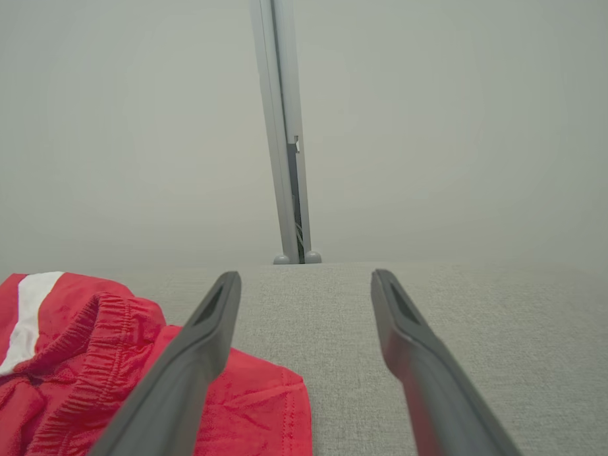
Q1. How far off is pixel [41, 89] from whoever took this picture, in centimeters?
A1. 66.5 centimeters.

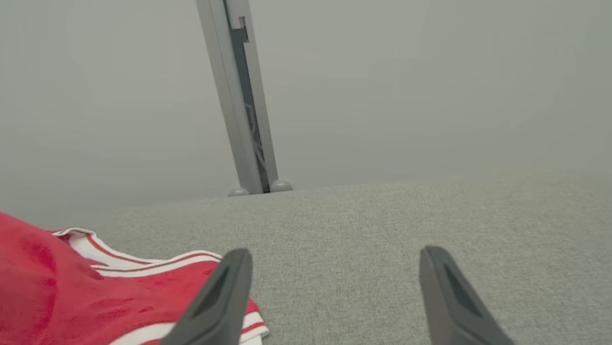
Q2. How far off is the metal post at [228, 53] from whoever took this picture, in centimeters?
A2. 66.2 centimeters.

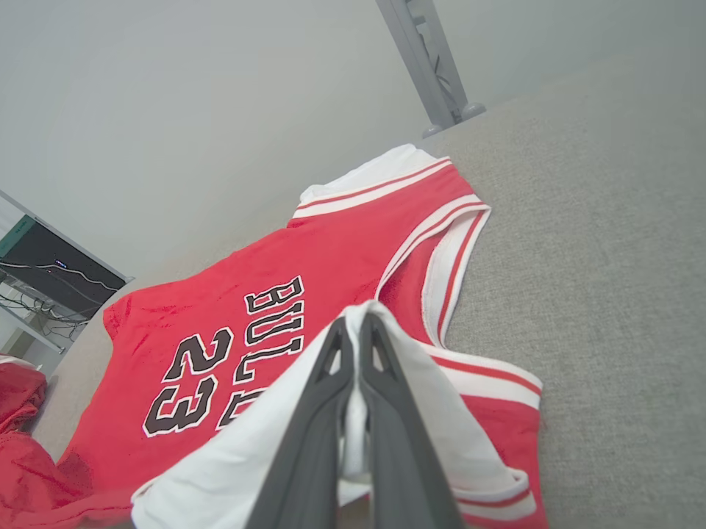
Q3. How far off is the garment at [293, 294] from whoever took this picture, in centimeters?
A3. 28.7 centimeters.

